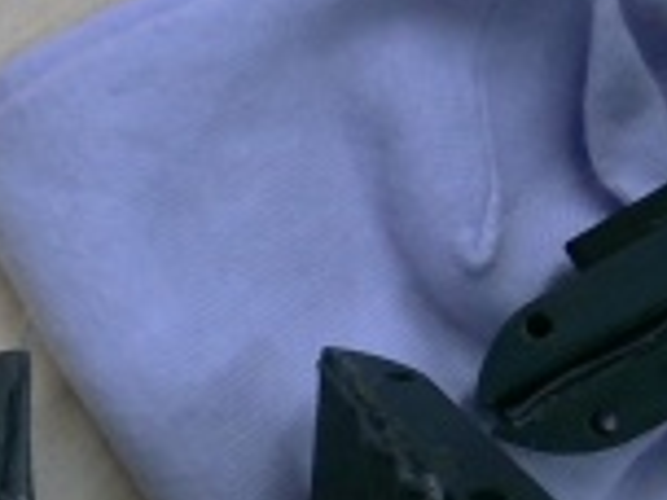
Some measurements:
| nearer of the point at x=414, y=260 and the point at x=357, y=471 | The point at x=357, y=471 |
| nearer of the point at x=427, y=475 and the point at x=340, y=199 | The point at x=427, y=475 |
| nearer of the point at x=484, y=410 and the point at x=94, y=120 | The point at x=94, y=120 |
| distance from camera to the point at x=217, y=247 | 10.5 centimeters |
| distance from the point at x=484, y=410 to the point at x=340, y=199 | 3.1 centimeters |
